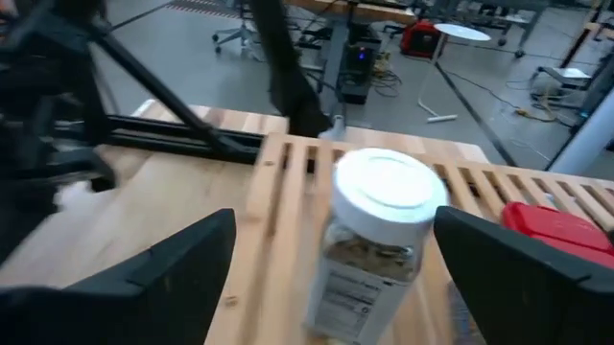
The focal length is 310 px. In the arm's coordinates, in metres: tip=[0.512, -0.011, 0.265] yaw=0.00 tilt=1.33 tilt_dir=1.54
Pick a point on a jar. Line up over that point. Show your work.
Jar: at (375, 240)
Where the gripper would land: below the image
Gap right in the image ~ 0.014 m
Gap up in the image ~ -0.001 m
Image right, in the arm's axes = (cos(yaw), sin(yaw)) = (cos(0.00), sin(0.00)) = (1.000, 0.000)
Image up, in the arm's axes = (-sin(yaw), cos(yaw)) = (0.000, 1.000)
Move = gap right * image right + gap up * image up = 0.014 * (1.000, 0.000) + (-0.001) * (0.000, 1.000) = (0.014, -0.001) m
New position = tip + move = (0.512, -0.011) + (0.014, -0.001) = (0.526, -0.012) m
Distance to move = sqrt(0.014**2 + (-0.001)**2) = 0.014 m
Already lined up (within 0.02 m)? 0.014 < 0.02, so yes
